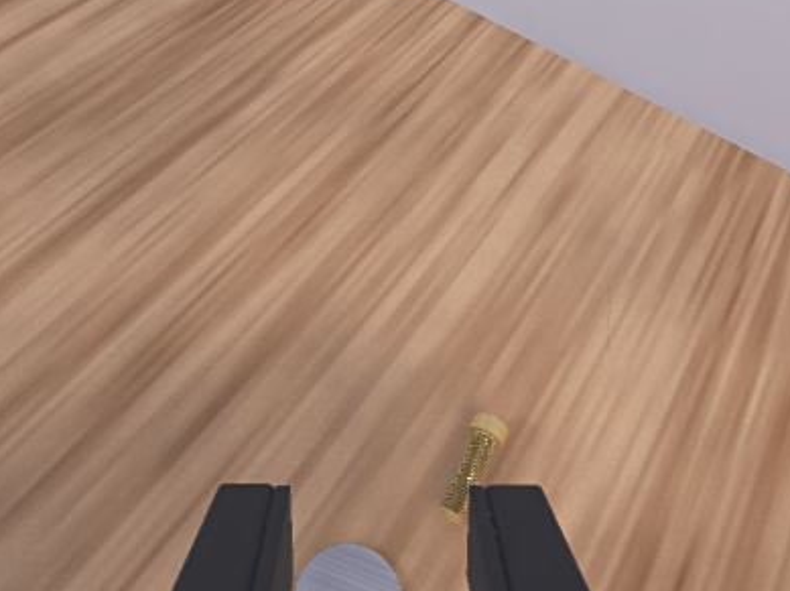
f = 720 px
If I wanted my jaws lined up with the bolt, how far would I slide sideways?
(a) 2.4 centimetres left
(b) 2.4 centimetres right
(b)
Checking: how far is the bolt from my camera right now?
(a) 27.3 centimetres
(b) 11.8 centimetres
(c) 18.0 centimetres
(d) 41.4 centimetres
(c)
